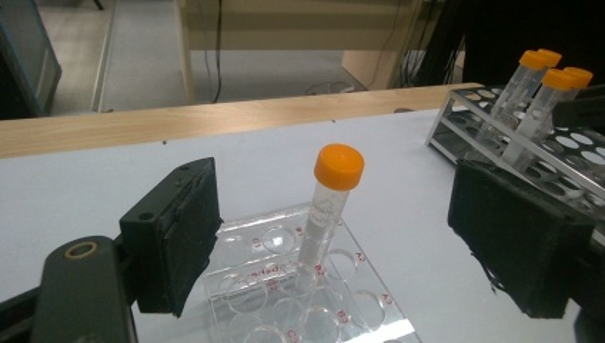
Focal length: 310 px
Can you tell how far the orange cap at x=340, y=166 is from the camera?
133 mm
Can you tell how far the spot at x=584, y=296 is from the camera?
63 mm
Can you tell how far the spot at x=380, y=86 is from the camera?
1873 mm
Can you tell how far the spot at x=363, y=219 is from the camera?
275 mm
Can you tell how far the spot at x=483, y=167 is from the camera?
87 mm
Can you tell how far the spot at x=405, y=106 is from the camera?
498 mm
